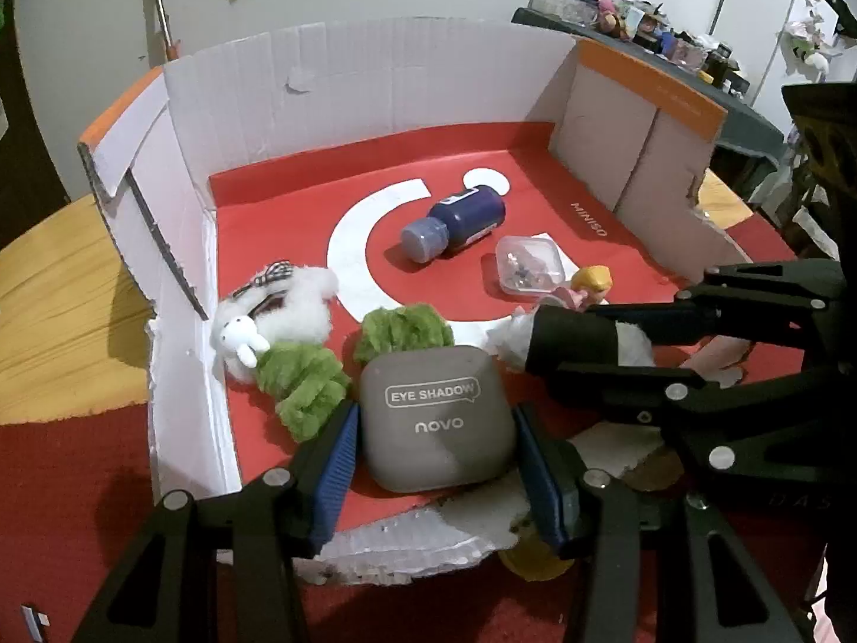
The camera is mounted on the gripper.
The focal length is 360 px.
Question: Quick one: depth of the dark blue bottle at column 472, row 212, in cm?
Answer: 16.9 centimetres

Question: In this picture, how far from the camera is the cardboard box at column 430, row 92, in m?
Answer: 0.189 metres

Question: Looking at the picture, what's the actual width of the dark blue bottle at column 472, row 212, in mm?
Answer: 25 millimetres

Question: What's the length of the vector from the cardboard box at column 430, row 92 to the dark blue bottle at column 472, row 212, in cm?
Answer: 9.1 centimetres

